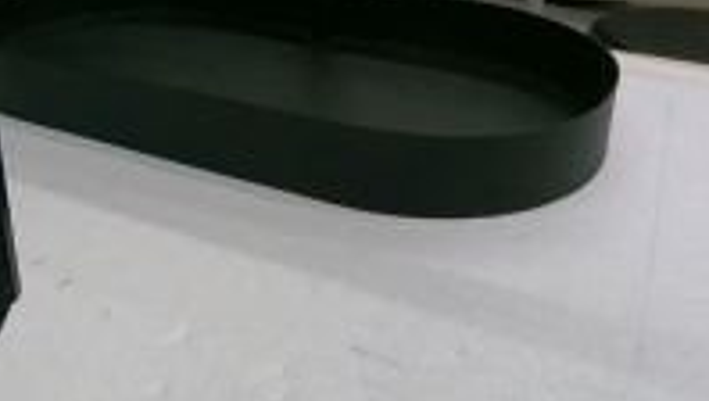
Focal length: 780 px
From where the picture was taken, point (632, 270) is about 23.8 centimeters away.
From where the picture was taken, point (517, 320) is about 21.5 centimeters away.
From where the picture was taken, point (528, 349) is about 20.5 centimeters away.
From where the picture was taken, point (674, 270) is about 23.9 centimeters away.
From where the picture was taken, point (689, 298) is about 22.8 centimeters away.
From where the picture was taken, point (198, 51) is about 38.8 centimeters away.
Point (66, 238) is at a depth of 23.6 centimeters.
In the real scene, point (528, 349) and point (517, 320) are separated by 1.2 centimeters, point to point.
